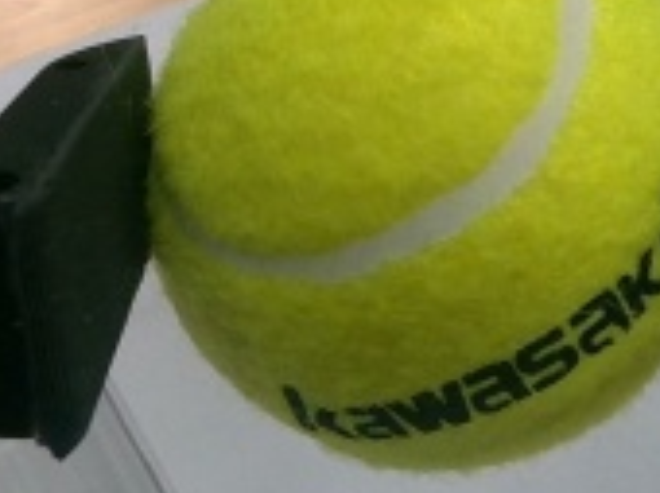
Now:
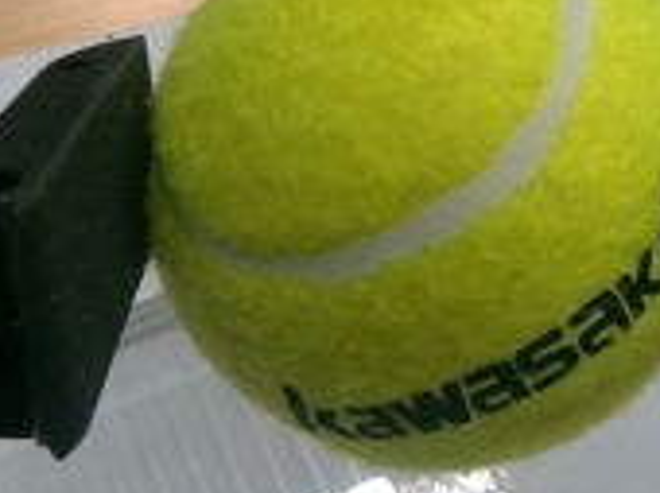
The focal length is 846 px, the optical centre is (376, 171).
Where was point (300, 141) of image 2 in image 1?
moved
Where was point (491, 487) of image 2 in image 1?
out of view
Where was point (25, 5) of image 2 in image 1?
out of view
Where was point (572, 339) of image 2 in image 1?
on the gripper
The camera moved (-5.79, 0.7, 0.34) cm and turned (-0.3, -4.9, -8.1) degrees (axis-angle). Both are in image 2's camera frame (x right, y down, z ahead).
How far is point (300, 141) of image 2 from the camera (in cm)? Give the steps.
Same point in image 1: it moved, so can't triangulate
Depth by eye ≈ 6.6 cm
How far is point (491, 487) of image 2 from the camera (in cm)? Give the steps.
Same point in image 1: out of view, so can't triangulate
Depth by eye ≈ 24.3 cm
